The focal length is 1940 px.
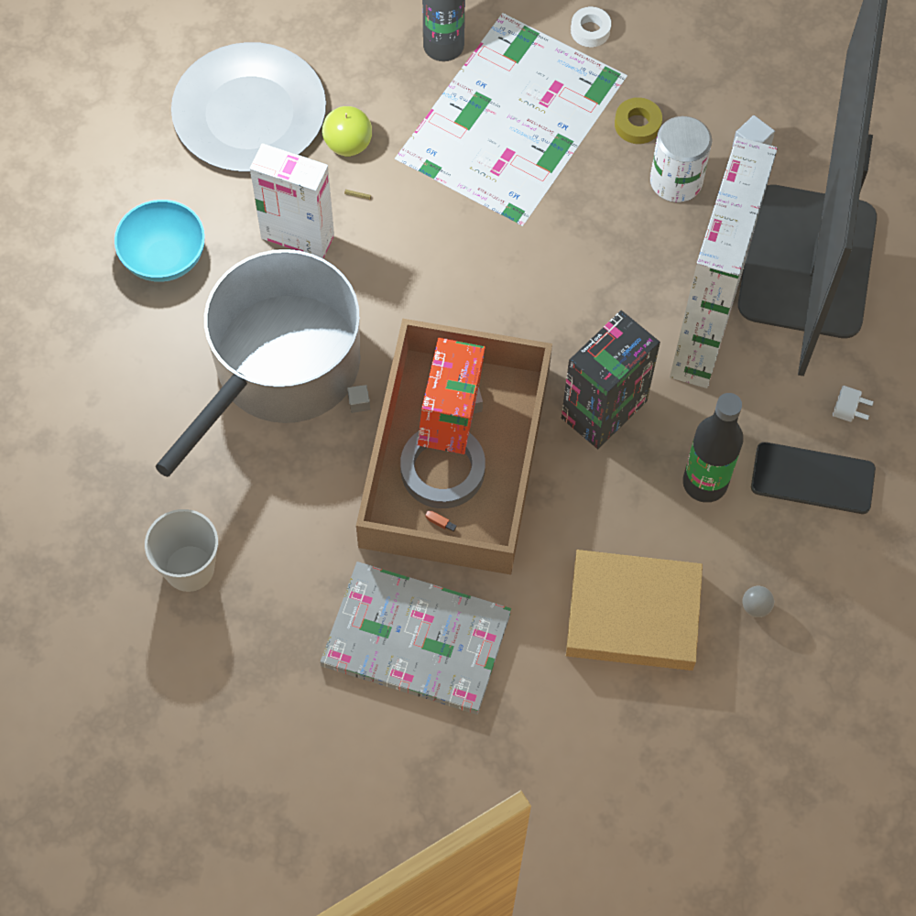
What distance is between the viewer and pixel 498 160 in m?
2.746

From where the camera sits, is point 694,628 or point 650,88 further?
point 650,88

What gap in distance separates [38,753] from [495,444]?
27.65 inches

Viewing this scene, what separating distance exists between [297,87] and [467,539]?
73.5cm

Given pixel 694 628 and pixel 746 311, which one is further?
pixel 746 311

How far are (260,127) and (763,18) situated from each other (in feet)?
2.478

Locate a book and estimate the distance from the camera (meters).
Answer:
[416, 637], 2.433 meters

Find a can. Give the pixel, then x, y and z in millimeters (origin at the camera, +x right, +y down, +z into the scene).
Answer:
(681, 158), at (301, -404, 2622)

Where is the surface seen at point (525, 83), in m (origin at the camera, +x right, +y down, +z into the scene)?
(0.097, -0.539, 2.801)

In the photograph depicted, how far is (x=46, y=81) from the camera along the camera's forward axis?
2.795 m

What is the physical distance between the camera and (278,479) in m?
2.539

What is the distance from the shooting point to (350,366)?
99.91 inches

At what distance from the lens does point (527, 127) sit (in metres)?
2.769

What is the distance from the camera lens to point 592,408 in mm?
2477

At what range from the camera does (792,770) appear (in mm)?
2384

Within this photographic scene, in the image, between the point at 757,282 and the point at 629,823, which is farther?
the point at 757,282

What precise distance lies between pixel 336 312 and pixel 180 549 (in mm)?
395

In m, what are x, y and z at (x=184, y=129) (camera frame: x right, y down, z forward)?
(-0.386, -0.463, 2.743)

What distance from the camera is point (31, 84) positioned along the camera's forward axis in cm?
279.2
